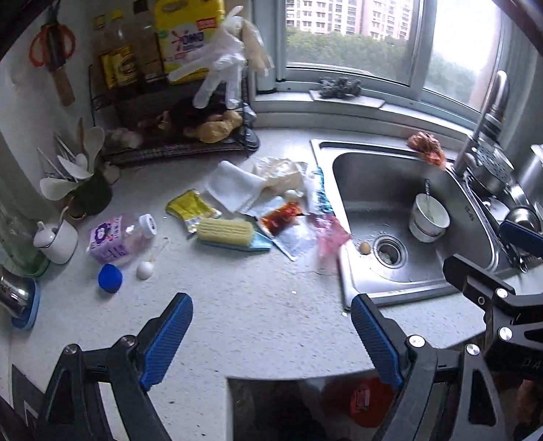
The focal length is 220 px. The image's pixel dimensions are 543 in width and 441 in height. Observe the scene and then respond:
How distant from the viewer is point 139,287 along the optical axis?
0.941 feet

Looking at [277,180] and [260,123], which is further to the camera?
[260,123]

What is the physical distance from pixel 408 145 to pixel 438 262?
13.71 inches

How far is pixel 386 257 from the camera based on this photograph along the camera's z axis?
0.54 m

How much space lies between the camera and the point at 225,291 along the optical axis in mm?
286

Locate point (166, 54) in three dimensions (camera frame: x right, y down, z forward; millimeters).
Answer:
(-209, -339, 316)

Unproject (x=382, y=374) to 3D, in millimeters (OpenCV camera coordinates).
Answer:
(45, 60, 64)

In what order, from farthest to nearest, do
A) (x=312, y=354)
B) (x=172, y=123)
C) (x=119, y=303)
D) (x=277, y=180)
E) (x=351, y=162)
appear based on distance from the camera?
(x=351, y=162)
(x=172, y=123)
(x=277, y=180)
(x=119, y=303)
(x=312, y=354)

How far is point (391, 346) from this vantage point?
66 millimetres

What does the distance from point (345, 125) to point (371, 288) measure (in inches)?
17.72

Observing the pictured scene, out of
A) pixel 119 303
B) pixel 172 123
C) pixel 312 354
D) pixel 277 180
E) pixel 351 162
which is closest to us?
pixel 312 354

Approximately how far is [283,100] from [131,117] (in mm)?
408

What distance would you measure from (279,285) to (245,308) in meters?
0.06

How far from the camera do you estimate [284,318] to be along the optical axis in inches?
10.27

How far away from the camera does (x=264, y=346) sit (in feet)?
0.79

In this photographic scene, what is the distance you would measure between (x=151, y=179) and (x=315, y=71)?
52.0cm

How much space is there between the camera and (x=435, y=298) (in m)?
0.26

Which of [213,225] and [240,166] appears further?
[240,166]

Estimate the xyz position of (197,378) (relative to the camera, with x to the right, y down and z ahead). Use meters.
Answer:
(-0.091, 0.193, 0.210)

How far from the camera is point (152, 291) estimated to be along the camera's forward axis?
283mm

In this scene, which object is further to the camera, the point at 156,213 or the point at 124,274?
the point at 156,213

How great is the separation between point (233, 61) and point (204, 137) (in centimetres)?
15.9

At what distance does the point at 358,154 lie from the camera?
0.51 m
